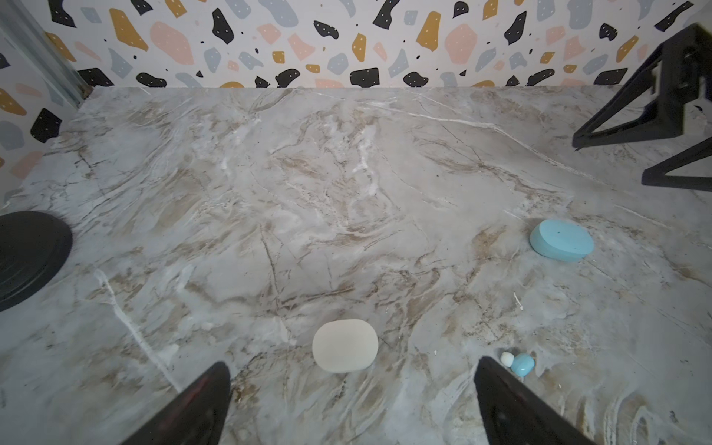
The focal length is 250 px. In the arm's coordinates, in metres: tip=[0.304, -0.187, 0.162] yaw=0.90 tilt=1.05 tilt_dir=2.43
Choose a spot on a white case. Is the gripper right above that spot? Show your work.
White case: at (344, 345)
Spot straight below the gripper: (341, 391)
Gap right in the picture ≈ 0.002 m
Gap up in the picture ≈ 0.032 m
Picture right, in the arm's axes = (cos(yaw), sin(yaw)) = (cos(0.90), sin(0.90)) = (0.622, 0.783)
Picture up, in the arm's axes = (-sin(yaw), cos(yaw)) = (-0.783, 0.622)
Move = gap right × picture right + gap up × picture up = 0.002 × (0.622, 0.783) + 0.032 × (-0.783, 0.622) = (-0.024, 0.021) m
Target = tip + move = (0.304, -0.187) + (-0.024, 0.021) = (0.280, -0.166) m
Distance to move = √((-0.024)² + 0.021²) = 0.032 m
Lined up (within 0.02 m)? 0.032 ≥ 0.02, so no
